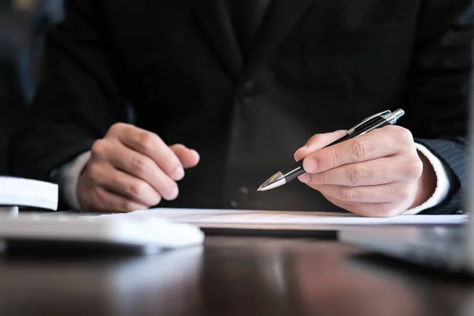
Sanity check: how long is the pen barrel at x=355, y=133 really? approx. 0.093 metres
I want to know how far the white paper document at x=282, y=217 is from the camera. approx. 0.566 metres
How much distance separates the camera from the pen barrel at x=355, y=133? approx. 0.646 metres
